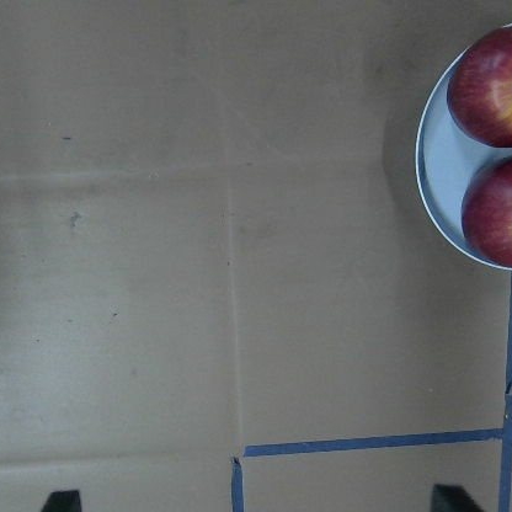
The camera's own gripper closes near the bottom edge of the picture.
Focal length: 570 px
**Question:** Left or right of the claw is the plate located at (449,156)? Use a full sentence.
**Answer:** With respect to the fingers, the plate located at (449,156) is located on the right.

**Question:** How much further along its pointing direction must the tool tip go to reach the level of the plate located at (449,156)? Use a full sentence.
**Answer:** Measured along the approach axis, the fingertips are short of the plate located at (449,156) by 0.289 m.

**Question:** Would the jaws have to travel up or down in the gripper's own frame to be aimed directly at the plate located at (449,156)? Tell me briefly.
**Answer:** Go up.

